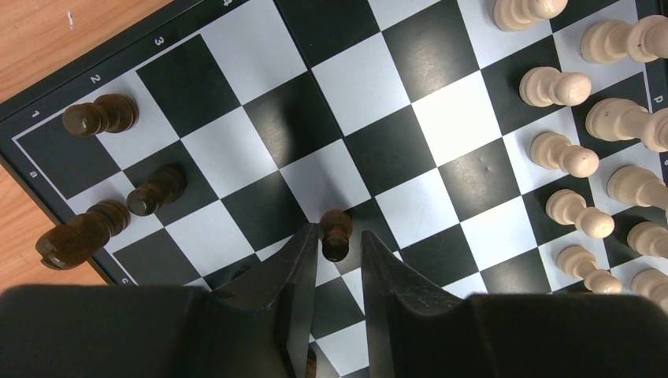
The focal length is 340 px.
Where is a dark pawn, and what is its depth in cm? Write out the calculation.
Location: (107, 114)
Endpoints: (62, 118), (138, 110)
Span in pixels = sqrt((138 - 62)^2 + (118 - 110)^2) = 76 px
Actual span ≈ 2.8 cm
Distance = focal length * actual span / span in pixels = 340 * 2.8 / 76 = 12.5 cm
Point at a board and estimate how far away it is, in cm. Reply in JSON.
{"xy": [325, 105], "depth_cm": 14.5}
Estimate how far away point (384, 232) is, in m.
0.17
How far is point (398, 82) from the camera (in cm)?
14.2
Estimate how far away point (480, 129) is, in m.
0.15
